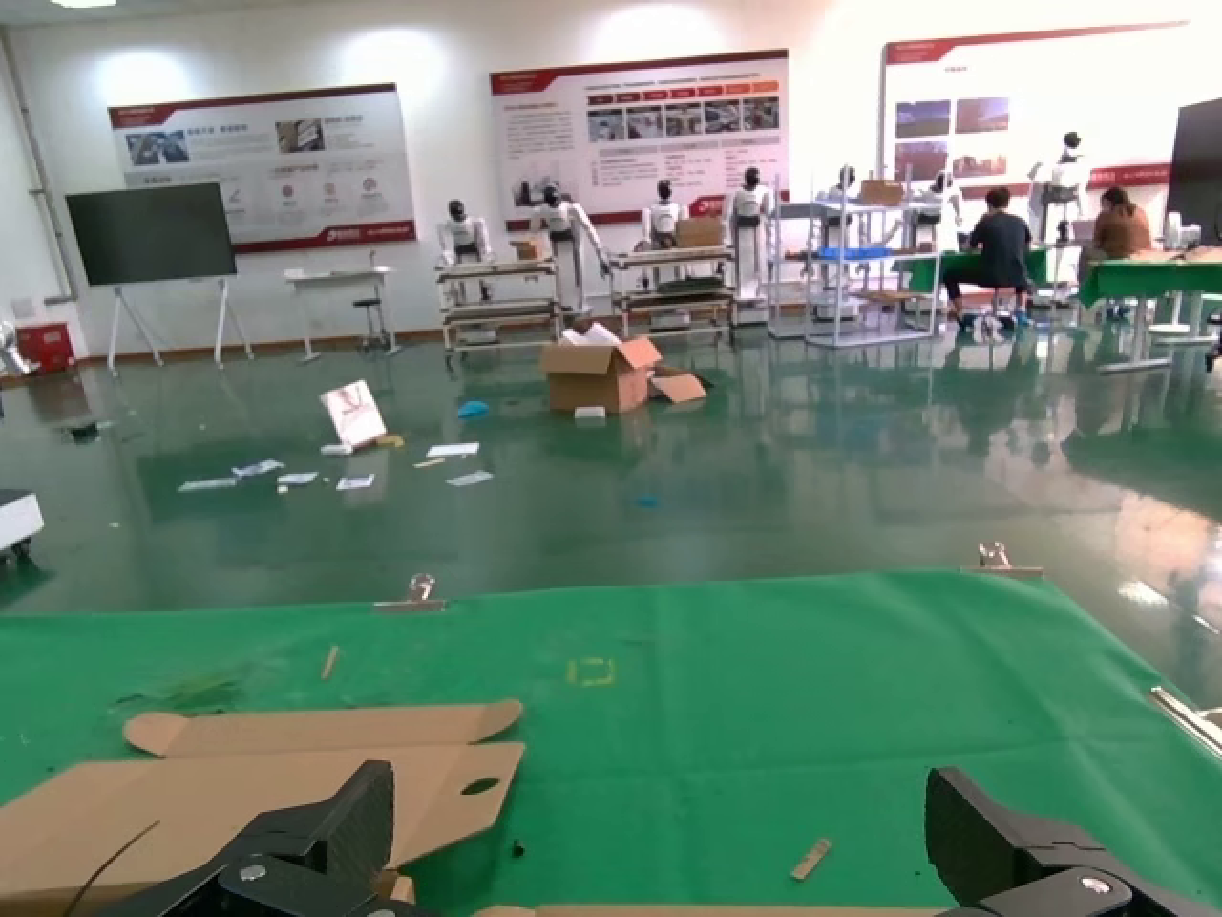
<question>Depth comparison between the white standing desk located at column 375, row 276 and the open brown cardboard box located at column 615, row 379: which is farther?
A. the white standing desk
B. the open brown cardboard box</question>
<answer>A</answer>
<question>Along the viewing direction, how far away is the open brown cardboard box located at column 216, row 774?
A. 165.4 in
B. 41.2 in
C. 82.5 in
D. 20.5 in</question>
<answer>D</answer>
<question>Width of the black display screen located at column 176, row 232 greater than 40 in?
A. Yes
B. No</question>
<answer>B</answer>
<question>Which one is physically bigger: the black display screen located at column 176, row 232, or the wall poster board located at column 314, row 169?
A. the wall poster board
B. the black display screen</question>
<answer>A</answer>
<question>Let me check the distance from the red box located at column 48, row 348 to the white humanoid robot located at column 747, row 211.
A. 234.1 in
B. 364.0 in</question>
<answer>A</answer>
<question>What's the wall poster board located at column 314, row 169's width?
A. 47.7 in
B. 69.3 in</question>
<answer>A</answer>
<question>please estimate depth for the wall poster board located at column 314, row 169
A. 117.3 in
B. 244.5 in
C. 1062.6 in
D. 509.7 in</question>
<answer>B</answer>
